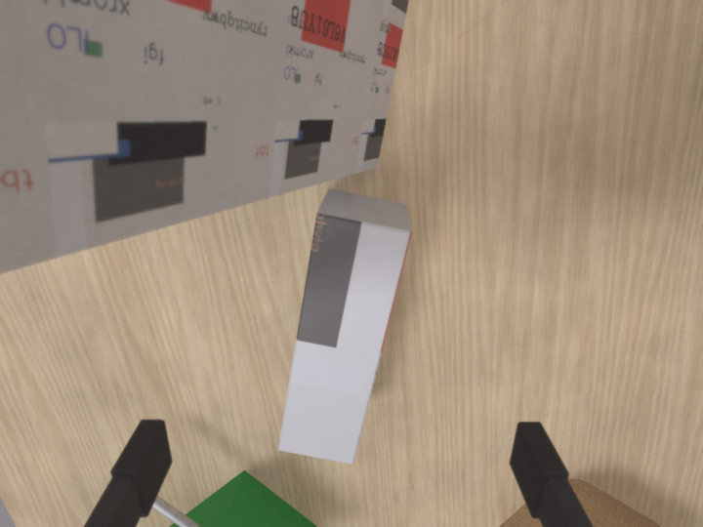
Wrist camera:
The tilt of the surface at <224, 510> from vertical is 1 deg.
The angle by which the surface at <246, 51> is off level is 69 deg.
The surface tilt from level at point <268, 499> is 90 deg.
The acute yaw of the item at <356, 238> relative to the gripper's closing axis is 80 deg.
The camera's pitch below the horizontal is 68 deg.
